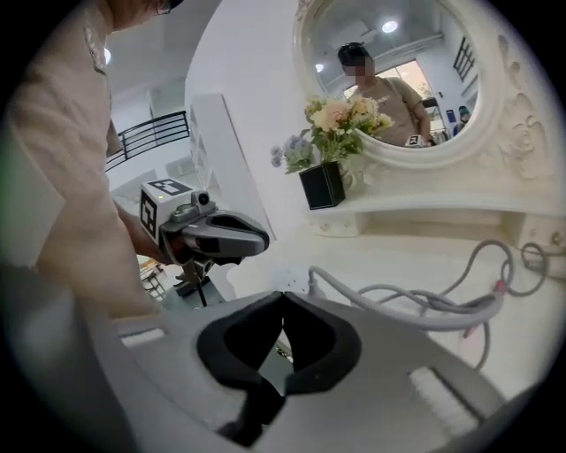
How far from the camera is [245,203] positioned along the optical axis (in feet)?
3.350

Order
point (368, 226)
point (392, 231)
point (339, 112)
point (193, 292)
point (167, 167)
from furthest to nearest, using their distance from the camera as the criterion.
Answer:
point (167, 167)
point (193, 292)
point (368, 226)
point (392, 231)
point (339, 112)

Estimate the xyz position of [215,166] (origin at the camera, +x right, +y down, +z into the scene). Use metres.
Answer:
(-0.502, -0.432, 0.874)

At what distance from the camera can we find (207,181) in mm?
1275

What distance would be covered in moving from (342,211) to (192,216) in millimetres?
321

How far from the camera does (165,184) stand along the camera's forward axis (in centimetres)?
15.8

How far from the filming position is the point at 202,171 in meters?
1.314

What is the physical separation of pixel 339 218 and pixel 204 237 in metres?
0.324

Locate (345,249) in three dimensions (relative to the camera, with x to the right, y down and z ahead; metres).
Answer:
(0.158, 0.063, 0.322)

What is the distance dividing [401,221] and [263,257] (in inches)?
17.86

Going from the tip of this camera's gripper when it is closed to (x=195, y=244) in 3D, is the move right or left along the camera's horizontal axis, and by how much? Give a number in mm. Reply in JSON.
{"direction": "left", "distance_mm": 102}

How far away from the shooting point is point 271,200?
3.028 ft

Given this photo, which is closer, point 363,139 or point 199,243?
point 199,243

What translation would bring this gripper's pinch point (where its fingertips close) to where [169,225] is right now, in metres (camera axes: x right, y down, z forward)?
(-0.137, -0.053, 0.032)

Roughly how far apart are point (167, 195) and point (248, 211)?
0.910 metres

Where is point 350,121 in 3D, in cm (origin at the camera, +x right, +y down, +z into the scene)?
(14.6, -22.6, 22.9)

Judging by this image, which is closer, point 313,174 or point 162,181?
point 162,181

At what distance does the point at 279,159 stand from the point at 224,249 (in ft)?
1.503

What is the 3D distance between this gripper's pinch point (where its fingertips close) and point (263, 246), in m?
0.058

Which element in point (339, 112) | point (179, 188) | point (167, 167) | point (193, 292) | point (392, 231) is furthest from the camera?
point (167, 167)

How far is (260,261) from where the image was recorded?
0.442 metres

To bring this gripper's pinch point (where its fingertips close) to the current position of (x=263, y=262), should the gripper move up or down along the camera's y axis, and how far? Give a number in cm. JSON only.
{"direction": "down", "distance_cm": 7.0}

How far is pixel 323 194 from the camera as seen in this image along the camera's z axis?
0.358m

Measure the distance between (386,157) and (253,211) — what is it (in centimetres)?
94.1

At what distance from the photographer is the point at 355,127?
23.7 cm

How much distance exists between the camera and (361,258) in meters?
0.265
